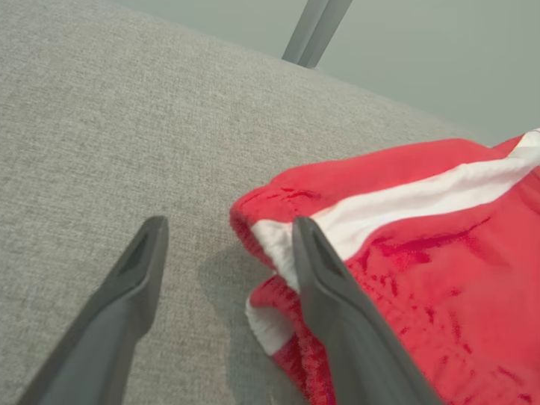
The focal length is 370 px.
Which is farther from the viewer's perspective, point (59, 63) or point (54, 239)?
point (59, 63)

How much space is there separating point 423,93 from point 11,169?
73.8 cm

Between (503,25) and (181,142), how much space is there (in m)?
0.689

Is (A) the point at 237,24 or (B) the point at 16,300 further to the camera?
(A) the point at 237,24

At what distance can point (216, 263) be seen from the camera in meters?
0.134

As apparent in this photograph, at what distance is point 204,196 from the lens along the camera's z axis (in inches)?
6.03

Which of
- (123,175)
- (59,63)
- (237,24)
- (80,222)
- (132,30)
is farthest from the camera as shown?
(237,24)

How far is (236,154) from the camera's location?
0.596ft

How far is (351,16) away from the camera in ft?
2.001

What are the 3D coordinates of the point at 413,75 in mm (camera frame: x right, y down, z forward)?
(256, -229, 698)

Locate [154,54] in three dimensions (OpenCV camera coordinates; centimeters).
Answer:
(-7.2, -9.3, 22.2)

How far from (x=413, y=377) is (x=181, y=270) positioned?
0.082 meters

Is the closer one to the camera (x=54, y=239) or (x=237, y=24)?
(x=54, y=239)

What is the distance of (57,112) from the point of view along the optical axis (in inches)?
5.93

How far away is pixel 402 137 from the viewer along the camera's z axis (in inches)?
11.00

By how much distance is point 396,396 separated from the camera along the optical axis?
0.206 ft

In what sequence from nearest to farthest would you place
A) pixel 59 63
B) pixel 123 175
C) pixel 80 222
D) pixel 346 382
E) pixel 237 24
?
pixel 346 382 < pixel 80 222 < pixel 123 175 < pixel 59 63 < pixel 237 24

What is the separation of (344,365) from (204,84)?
0.612 feet

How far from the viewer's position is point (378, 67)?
0.681 m

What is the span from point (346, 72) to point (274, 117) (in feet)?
1.679

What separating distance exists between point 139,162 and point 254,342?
0.087 m

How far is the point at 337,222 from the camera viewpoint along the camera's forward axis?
128 mm

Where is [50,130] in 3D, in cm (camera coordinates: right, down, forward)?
(-9.2, -3.1, 14.3)
